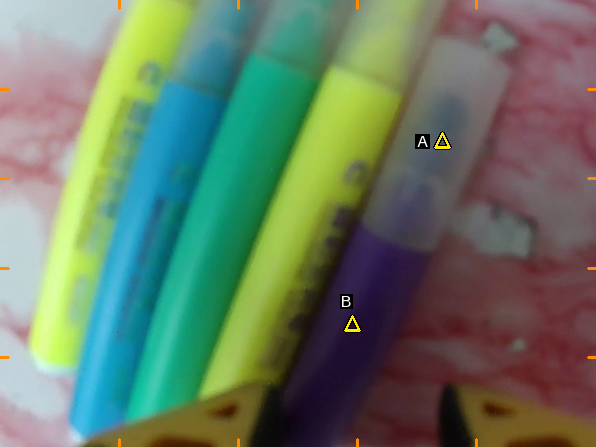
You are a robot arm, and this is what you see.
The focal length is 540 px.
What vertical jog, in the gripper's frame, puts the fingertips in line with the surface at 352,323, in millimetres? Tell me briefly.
The surface at 352,323 is 15 millimetres up.

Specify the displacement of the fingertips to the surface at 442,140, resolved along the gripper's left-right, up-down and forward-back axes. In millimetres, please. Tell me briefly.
Go 12 millimetres right, 45 millimetres up and 24 millimetres forward.

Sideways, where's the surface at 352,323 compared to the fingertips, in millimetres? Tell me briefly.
4 millimetres left.

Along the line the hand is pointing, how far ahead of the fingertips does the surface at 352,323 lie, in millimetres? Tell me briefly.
That'd be 10 millimetres.

